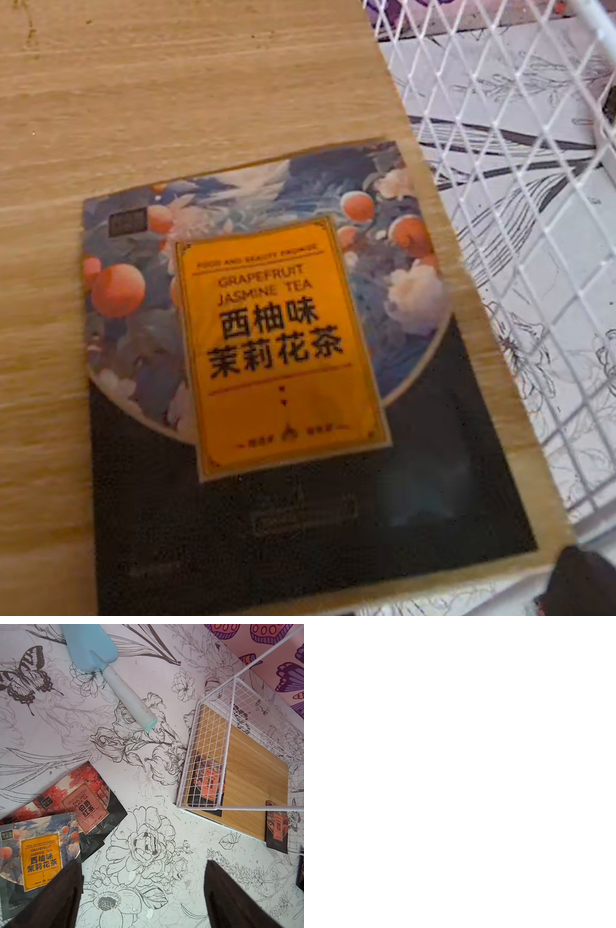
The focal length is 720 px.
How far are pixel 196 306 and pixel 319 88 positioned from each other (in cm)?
7.1

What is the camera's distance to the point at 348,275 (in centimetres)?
16.5

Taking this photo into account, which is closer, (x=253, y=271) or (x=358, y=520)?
(x=358, y=520)

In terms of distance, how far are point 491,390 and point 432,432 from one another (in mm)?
18

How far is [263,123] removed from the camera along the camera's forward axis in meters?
0.188

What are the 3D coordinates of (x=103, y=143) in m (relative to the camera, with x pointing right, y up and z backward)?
(-0.054, 0.041, -0.182)

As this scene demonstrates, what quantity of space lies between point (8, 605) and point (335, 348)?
0.077 m

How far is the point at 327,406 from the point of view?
6.01 inches

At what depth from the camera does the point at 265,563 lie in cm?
14.0

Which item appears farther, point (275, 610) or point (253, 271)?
point (253, 271)

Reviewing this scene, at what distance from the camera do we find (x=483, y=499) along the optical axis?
14.8 centimetres

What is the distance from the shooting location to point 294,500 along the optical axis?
0.475 feet

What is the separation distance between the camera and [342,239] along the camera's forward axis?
0.169 meters

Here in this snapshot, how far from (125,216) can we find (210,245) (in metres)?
0.023

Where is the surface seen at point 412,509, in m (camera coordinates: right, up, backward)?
(0.018, -0.034, -0.146)

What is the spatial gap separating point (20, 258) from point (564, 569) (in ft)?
0.408

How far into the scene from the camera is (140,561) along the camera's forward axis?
0.456 ft

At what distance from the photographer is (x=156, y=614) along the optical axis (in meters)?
0.135

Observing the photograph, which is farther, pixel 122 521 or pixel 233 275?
pixel 233 275

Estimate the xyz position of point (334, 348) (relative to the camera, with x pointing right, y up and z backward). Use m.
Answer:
(0.004, -0.007, -0.158)

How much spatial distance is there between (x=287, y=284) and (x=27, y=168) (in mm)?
74
